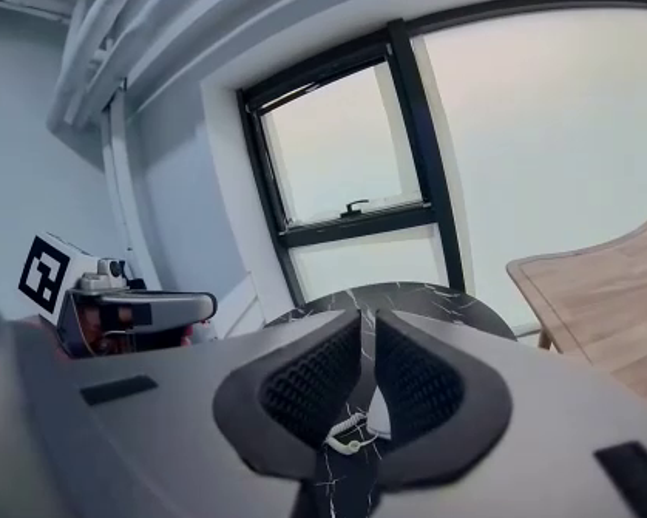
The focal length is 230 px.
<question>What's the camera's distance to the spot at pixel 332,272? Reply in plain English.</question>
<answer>From the lens, the spot at pixel 332,272 is about 1.4 m away.</answer>
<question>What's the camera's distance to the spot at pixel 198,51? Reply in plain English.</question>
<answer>From the lens, the spot at pixel 198,51 is about 0.8 m away.</answer>
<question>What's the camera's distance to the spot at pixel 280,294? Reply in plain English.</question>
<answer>From the lens, the spot at pixel 280,294 is about 1.4 m away.</answer>
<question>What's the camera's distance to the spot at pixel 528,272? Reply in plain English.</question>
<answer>From the lens, the spot at pixel 528,272 is about 0.5 m away.</answer>
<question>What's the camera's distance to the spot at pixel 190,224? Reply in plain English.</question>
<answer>From the lens, the spot at pixel 190,224 is about 1.2 m away.</answer>
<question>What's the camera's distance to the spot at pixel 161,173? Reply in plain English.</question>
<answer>From the lens, the spot at pixel 161,173 is about 1.2 m away.</answer>
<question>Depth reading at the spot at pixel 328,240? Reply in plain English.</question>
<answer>The z-distance from the camera to the spot at pixel 328,240 is 1.2 m.</answer>
